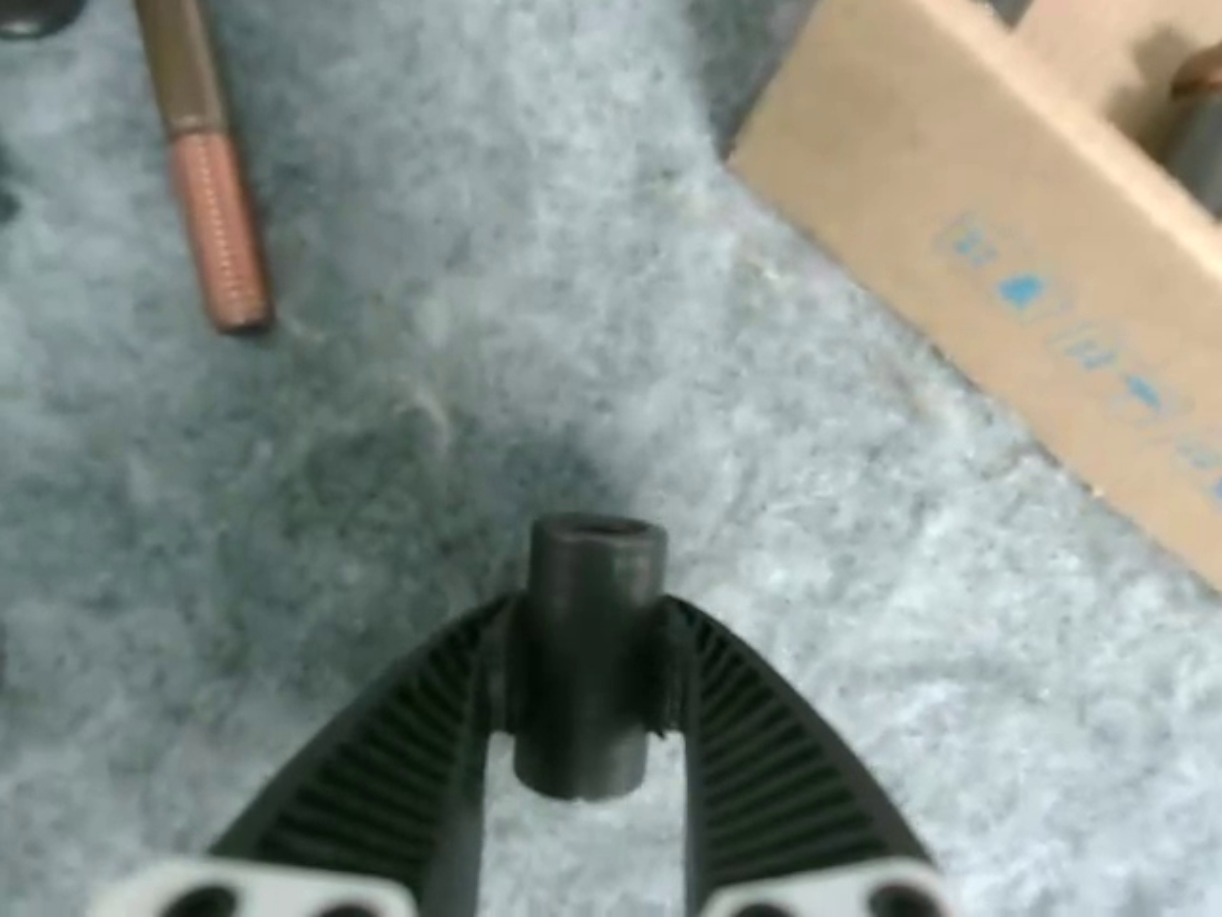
Q1. Would you mind estimating how wide the gripped sleeve is?
A1. It measures about 2.0 centimeters.

Q2. Estimate the physical length of the gripped sleeve from the picture.
A2. Roughly 3.6 centimeters at its longest.

